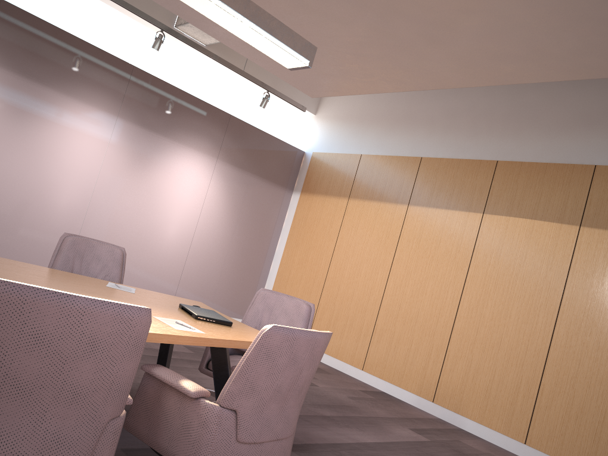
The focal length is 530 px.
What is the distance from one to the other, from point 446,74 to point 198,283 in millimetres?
4799

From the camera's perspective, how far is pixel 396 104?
7612 mm

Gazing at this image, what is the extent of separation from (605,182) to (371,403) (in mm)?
3304

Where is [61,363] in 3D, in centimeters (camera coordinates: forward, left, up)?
(140, 64, -36)

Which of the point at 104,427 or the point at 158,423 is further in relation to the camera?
the point at 158,423

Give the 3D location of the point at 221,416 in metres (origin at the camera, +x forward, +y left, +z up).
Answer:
(1.99, 0.31, -0.71)

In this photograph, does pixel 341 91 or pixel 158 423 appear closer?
pixel 158 423

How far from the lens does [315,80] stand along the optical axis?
551 centimetres

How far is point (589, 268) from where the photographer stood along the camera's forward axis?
17.1ft

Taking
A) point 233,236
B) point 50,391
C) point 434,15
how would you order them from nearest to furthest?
point 50,391 → point 434,15 → point 233,236

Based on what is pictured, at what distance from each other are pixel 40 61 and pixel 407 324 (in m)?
5.29

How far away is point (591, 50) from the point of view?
349 centimetres

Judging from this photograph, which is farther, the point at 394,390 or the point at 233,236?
the point at 233,236

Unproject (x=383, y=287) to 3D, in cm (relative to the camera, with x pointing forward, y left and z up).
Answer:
(693, -104, -78)

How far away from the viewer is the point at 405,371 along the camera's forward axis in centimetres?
638

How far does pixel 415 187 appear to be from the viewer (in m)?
6.98

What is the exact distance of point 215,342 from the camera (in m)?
2.49

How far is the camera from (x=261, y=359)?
6.58 ft

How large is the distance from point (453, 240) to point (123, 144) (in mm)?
4306

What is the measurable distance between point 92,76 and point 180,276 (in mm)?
2907

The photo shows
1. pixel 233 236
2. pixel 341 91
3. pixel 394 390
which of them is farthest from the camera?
pixel 233 236

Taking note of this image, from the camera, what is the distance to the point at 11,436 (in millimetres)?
1371

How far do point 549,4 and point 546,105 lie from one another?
3.12m
